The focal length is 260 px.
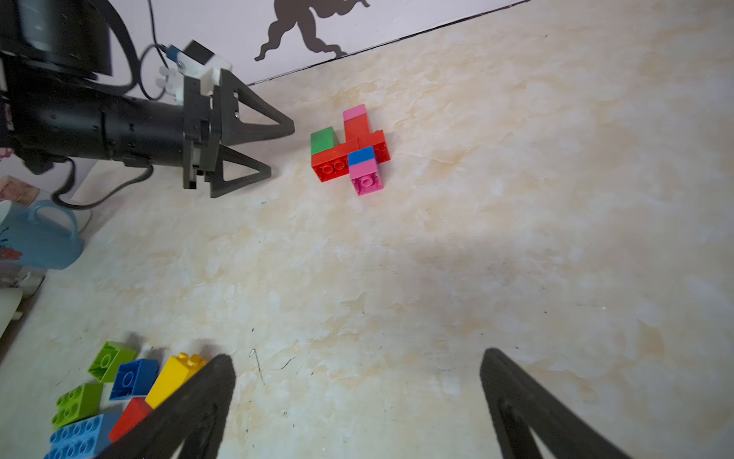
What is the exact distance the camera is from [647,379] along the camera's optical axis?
16.8 cm

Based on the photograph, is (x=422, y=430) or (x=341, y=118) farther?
(x=341, y=118)

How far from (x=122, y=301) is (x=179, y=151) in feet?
0.840

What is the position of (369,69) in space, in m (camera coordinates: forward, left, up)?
(0.435, -0.021, 0.238)

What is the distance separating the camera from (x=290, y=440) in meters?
0.217

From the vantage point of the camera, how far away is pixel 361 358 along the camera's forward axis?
0.229m

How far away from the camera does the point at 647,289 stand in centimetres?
18.9

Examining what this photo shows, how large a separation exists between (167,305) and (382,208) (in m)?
0.299

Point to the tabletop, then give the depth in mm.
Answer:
[516,238], 235 mm

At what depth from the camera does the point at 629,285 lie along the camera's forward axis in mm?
194

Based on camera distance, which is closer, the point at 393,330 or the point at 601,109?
the point at 393,330

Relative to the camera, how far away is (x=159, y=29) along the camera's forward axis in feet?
1.668

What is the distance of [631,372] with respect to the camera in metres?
0.172

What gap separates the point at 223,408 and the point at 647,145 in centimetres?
36.9

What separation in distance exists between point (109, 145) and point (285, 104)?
289 millimetres

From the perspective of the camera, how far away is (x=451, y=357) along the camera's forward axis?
0.683 feet

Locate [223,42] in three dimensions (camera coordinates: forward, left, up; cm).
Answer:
(52.0, 27.1, 33.6)

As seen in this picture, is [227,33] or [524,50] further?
[227,33]
